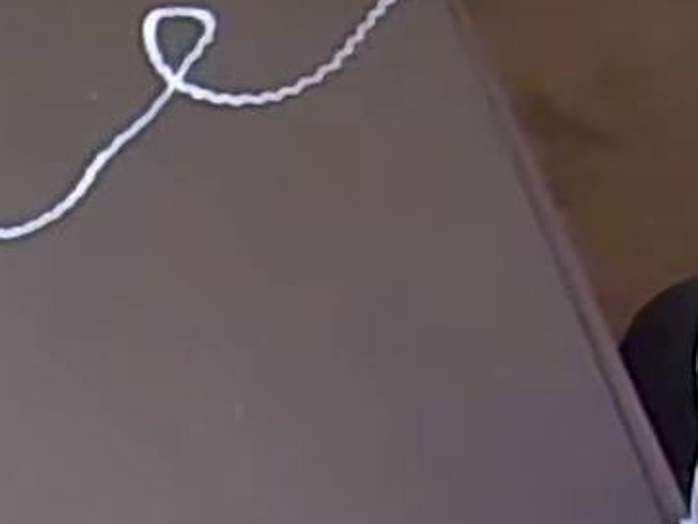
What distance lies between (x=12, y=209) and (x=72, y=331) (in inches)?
2.48

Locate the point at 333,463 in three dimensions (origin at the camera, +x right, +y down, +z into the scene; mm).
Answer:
(-7, 83, 614)

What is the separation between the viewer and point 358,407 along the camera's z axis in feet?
2.052

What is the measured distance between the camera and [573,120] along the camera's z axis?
164.5cm

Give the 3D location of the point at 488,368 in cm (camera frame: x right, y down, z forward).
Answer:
(6.0, 4.6, 64.5)

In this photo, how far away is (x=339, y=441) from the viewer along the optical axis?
2.028 feet

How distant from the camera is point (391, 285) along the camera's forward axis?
65.7 centimetres

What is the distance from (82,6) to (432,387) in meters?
0.249

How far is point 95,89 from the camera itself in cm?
67.3

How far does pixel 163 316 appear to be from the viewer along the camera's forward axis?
2.038 ft

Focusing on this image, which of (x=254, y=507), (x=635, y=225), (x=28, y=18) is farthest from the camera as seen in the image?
(x=635, y=225)

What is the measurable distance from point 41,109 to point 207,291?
11.8cm

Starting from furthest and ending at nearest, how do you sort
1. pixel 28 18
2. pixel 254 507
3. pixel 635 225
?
pixel 635 225 > pixel 28 18 > pixel 254 507

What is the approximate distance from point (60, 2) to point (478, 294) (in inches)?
9.56

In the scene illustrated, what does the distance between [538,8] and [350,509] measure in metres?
1.249

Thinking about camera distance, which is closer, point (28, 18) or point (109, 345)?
point (109, 345)

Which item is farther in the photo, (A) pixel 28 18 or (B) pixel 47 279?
(A) pixel 28 18

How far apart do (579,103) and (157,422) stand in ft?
3.739

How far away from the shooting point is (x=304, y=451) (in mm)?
613

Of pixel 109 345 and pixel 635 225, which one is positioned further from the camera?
pixel 635 225

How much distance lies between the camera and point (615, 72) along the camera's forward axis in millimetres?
1776

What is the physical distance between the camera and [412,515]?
0.616 metres

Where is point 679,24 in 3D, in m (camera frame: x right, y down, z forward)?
(0.405, -0.292, 1.830)
